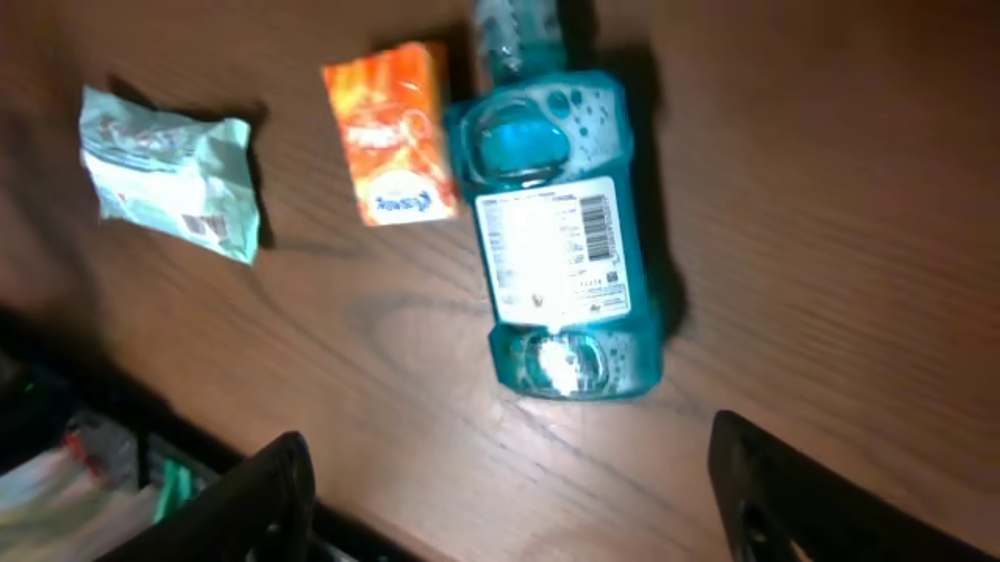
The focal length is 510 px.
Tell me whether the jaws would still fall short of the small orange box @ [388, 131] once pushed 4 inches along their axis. yes
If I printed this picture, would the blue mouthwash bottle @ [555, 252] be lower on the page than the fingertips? No.
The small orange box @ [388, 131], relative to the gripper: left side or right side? Hmm, left.
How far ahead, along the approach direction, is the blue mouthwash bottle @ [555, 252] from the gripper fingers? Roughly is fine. I'd say 4 inches.
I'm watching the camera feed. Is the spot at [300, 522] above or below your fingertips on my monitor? The spot at [300, 522] appears below the fingertips in the camera image.
